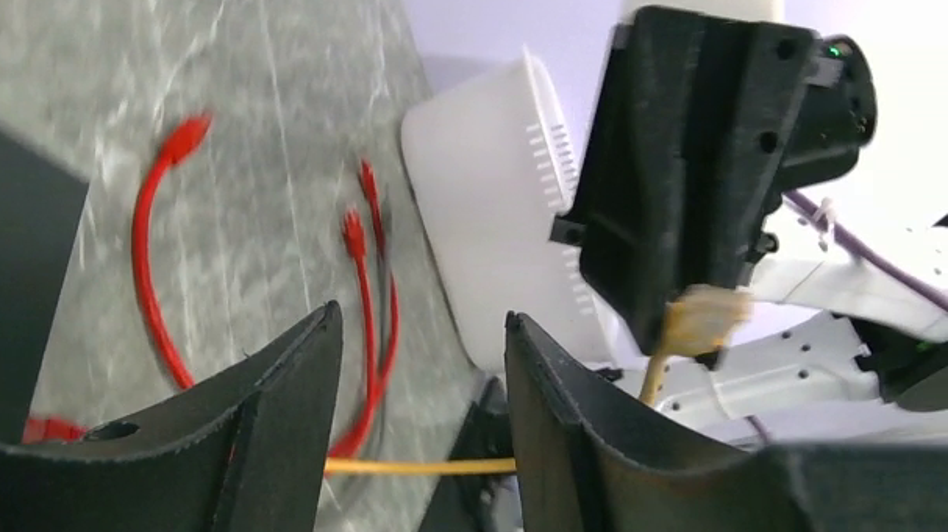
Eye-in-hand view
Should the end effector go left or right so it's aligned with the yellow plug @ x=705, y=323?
Right
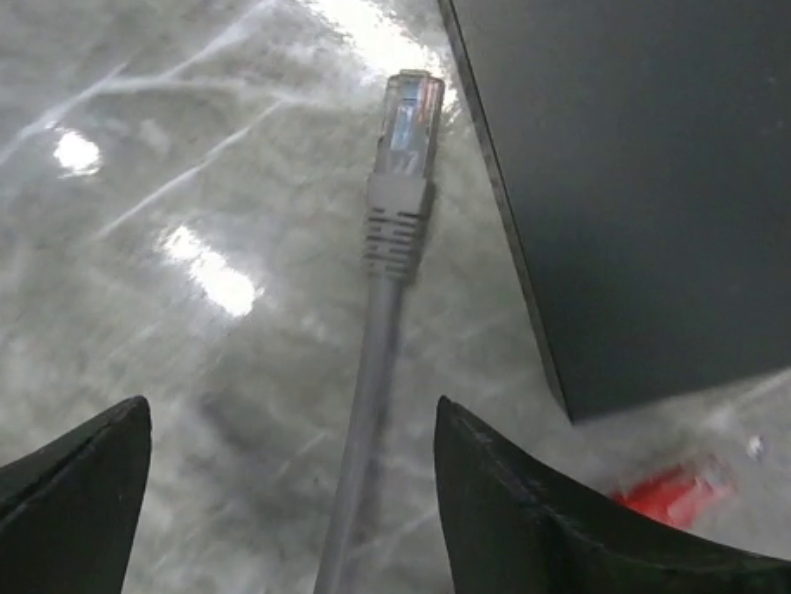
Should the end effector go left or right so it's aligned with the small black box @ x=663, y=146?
Right
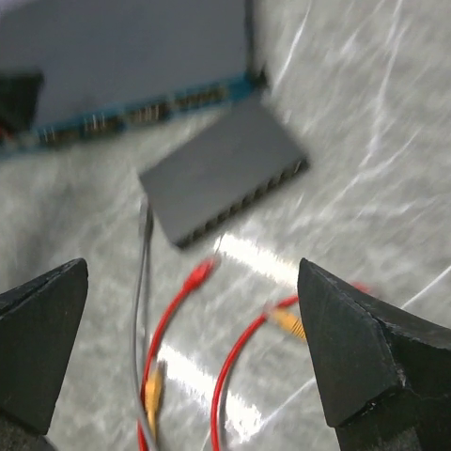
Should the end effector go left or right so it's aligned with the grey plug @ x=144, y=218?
Left
